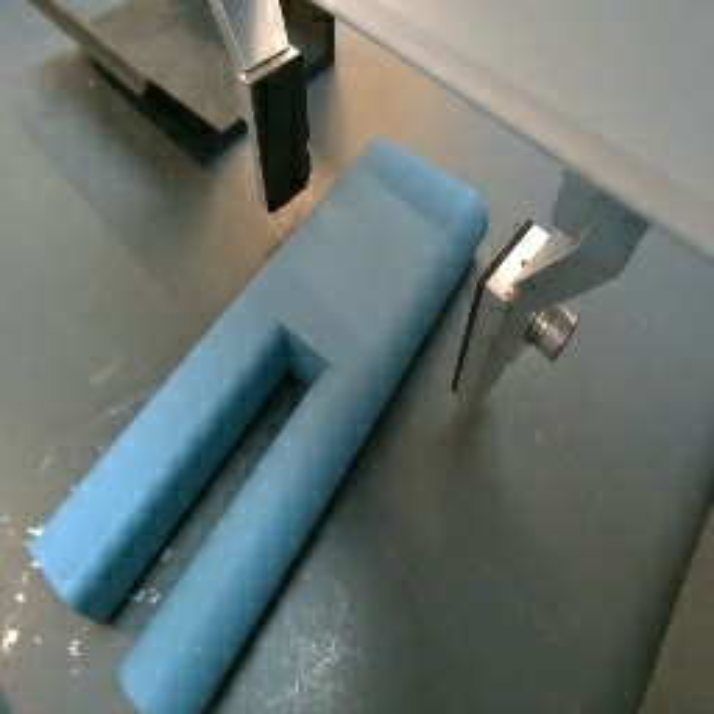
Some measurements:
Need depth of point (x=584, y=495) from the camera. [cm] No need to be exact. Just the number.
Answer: 13
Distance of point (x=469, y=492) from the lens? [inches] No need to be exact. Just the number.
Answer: 5
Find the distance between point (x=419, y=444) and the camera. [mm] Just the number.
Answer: 135
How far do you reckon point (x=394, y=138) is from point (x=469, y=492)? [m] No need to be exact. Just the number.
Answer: 0.13
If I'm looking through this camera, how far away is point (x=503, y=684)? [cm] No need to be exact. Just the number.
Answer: 11
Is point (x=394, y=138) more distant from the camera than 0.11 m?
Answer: Yes.
